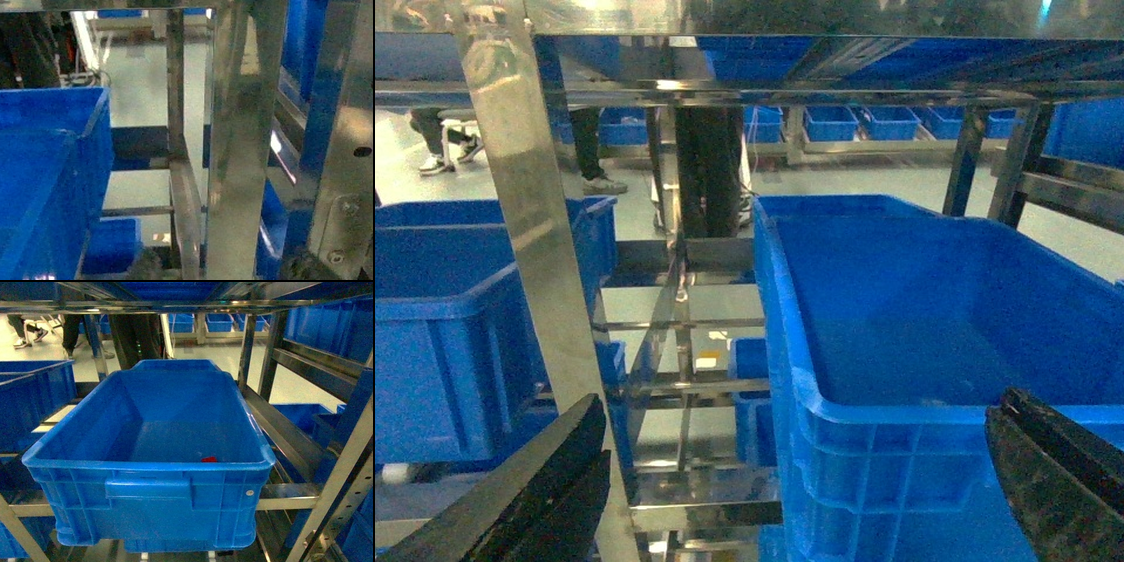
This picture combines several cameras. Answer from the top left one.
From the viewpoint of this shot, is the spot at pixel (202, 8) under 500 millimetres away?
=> Yes
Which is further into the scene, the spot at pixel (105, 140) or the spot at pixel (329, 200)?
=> The spot at pixel (105, 140)
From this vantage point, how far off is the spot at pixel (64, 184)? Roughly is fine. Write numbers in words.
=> Five hundred fifty-one millimetres
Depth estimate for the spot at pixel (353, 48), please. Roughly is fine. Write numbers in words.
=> Two hundred sixty-seven millimetres
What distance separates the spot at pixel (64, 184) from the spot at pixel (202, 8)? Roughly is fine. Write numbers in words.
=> Three hundred eighty-seven millimetres
